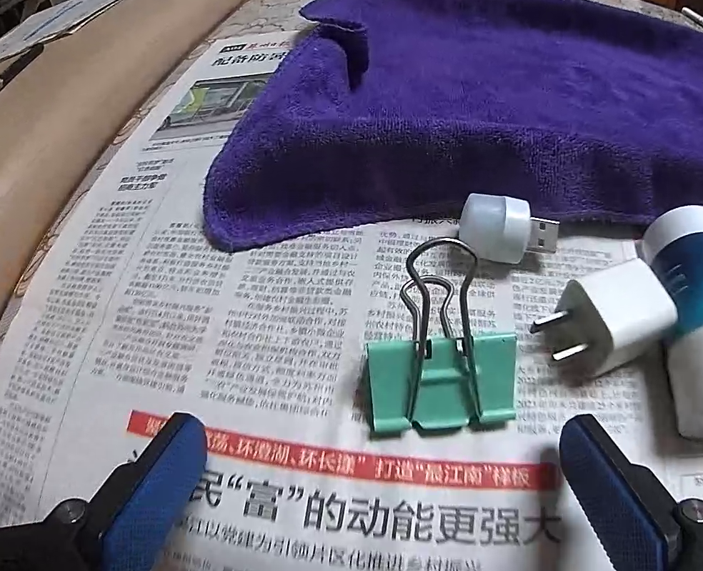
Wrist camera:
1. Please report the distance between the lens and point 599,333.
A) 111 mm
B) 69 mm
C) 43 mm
A
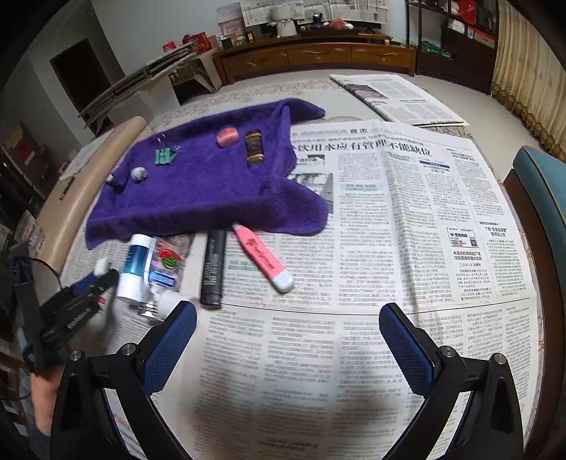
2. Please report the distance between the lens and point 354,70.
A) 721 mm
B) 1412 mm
B
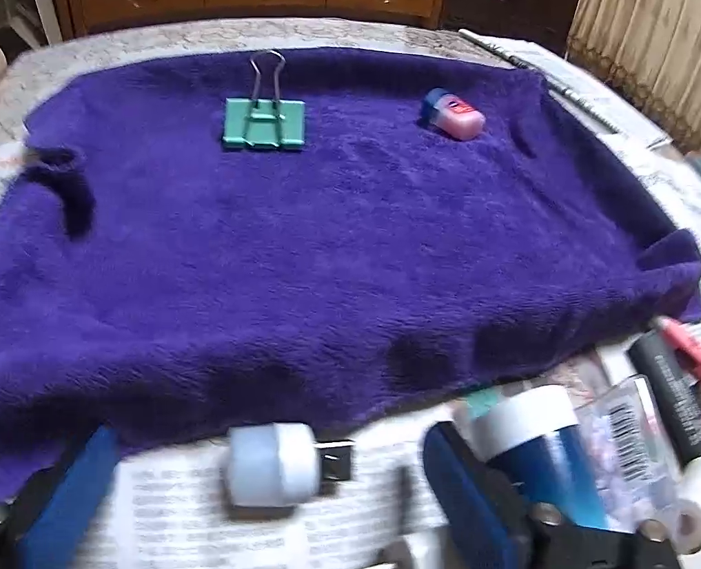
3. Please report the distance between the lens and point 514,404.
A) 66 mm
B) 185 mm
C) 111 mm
C
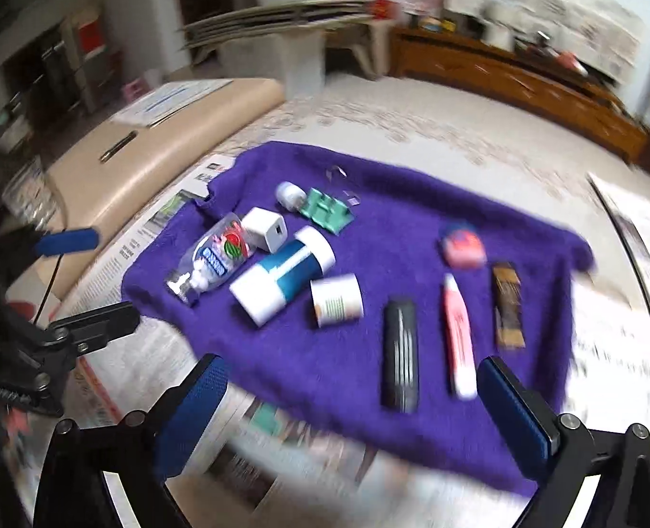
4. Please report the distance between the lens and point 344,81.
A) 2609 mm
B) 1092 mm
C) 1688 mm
C
